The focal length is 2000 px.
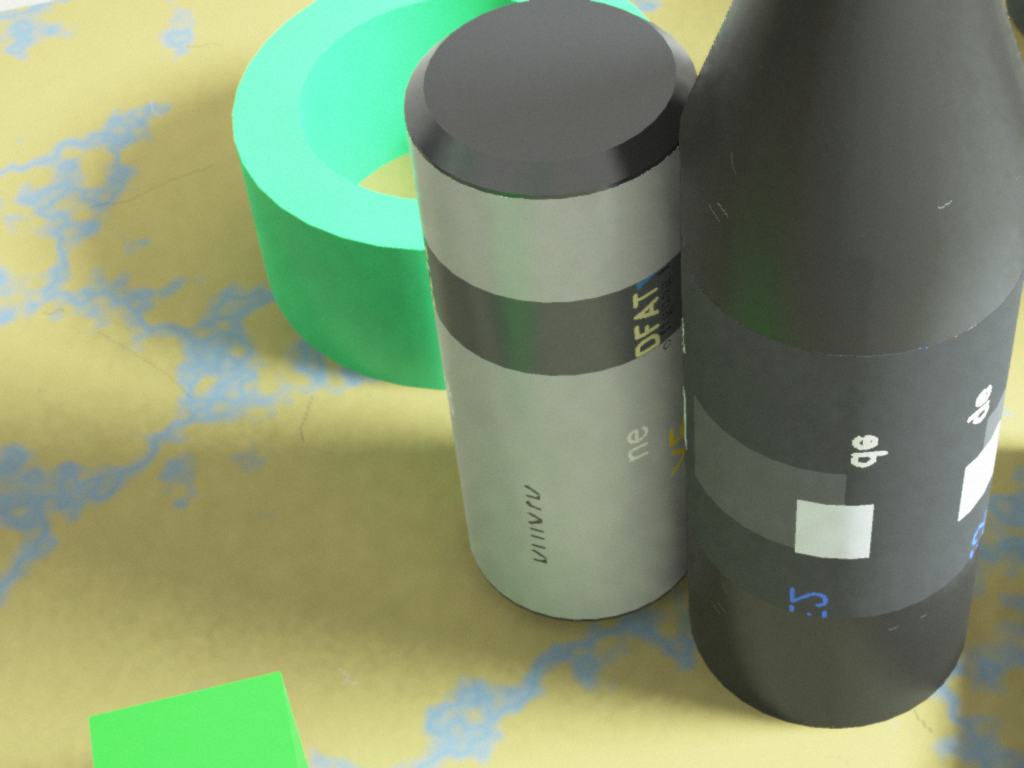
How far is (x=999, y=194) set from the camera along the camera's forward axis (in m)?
0.32

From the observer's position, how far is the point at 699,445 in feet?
1.24

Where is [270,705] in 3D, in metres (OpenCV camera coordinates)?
(-0.046, 0.061, 0.381)

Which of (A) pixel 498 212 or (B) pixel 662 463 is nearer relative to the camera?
(A) pixel 498 212

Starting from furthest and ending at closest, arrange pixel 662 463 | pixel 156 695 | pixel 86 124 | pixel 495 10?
pixel 86 124, pixel 156 695, pixel 662 463, pixel 495 10

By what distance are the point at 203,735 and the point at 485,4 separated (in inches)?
8.60

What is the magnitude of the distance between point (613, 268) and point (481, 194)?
0.094 ft

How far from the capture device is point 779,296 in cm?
32.6

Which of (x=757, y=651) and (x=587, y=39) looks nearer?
(x=587, y=39)

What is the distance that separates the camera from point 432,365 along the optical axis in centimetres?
48.1

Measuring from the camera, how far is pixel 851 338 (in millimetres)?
328

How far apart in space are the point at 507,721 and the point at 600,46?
0.485 ft

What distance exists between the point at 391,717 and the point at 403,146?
179mm

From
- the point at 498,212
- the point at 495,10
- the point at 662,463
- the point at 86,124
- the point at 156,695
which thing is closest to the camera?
the point at 498,212

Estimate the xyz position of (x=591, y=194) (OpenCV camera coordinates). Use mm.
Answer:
(14, -32, 341)

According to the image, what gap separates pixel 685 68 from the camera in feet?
1.17

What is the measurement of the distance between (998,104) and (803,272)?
0.130 ft

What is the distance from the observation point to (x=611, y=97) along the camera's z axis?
1.148 feet

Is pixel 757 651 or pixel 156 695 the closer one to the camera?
pixel 757 651

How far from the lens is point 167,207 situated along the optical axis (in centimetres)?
53.9

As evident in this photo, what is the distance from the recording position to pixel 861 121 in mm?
303

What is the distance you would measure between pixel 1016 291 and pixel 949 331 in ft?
0.06

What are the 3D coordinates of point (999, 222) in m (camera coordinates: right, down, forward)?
(0.077, -0.026, 0.318)
